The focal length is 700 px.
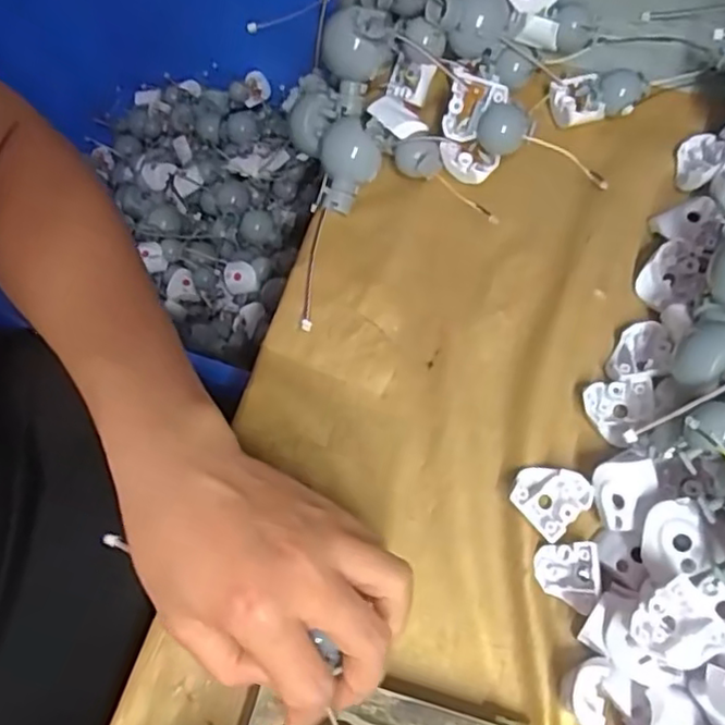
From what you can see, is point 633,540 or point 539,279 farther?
point 539,279

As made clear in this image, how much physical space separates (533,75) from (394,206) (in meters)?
0.113

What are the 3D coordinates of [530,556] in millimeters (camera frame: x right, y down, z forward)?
(79, 92, 326)

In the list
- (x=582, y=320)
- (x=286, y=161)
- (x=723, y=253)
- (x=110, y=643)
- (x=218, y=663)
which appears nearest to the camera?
(x=218, y=663)

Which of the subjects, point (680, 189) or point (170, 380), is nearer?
point (170, 380)

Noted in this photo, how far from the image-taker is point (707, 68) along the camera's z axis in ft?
1.356

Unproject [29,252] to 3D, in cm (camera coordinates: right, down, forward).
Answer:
(-14.9, -4.9, 32.0)

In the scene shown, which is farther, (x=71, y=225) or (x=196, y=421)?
(x=71, y=225)

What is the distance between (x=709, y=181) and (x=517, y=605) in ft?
0.810

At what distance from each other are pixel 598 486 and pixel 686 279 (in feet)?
0.419

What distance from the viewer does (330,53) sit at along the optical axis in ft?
1.329

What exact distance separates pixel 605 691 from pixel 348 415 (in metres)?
0.173

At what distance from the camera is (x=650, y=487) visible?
1.011 ft

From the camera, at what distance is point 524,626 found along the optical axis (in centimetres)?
31.5

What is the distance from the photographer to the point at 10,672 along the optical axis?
0.398 m

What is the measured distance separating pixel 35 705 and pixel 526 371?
1.107 feet

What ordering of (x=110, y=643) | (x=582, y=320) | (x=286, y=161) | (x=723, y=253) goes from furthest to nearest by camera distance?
(x=286, y=161)
(x=110, y=643)
(x=582, y=320)
(x=723, y=253)

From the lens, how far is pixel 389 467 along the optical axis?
350mm

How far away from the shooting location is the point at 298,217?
733 mm

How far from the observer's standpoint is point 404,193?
412mm

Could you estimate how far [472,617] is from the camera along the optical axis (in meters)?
0.322

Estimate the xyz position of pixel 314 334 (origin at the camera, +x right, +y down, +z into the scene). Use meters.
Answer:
(-0.026, -0.015, 0.385)

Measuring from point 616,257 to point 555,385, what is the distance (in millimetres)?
83
